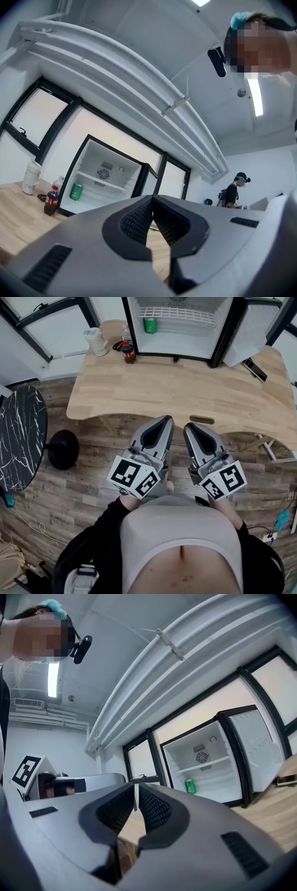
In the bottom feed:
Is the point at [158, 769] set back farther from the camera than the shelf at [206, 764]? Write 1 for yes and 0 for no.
1
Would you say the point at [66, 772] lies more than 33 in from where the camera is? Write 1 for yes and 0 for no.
1
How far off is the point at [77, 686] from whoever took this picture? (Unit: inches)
59 in
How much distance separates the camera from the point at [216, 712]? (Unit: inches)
36 in
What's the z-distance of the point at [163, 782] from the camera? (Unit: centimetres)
129 cm
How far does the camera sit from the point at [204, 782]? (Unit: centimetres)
57 cm
